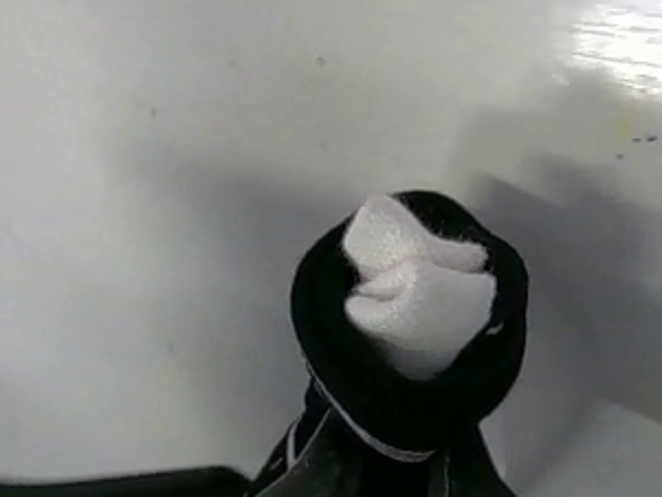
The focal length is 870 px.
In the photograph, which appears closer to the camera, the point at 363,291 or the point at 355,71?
the point at 363,291

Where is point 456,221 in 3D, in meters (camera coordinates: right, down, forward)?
(0.019, -0.004, 0.130)

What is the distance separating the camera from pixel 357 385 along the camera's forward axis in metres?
0.119

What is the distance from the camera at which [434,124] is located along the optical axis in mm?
148

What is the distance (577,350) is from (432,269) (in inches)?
1.72

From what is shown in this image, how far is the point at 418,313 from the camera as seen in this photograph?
0.116 meters

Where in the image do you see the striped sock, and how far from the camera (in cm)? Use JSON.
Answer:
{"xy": [410, 304], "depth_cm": 11.6}

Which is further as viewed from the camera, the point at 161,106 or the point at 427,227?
the point at 161,106

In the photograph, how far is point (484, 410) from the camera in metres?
0.120

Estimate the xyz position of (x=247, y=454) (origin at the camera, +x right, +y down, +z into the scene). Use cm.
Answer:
(-2.4, 6.0, 25.2)

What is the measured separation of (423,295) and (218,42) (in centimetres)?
8.5

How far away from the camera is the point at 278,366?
219 millimetres

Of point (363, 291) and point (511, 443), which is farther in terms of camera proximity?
point (511, 443)

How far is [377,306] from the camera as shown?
0.392 ft

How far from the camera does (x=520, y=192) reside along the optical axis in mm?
141

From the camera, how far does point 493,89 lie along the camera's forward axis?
5.35 inches

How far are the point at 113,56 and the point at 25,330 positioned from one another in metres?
0.156
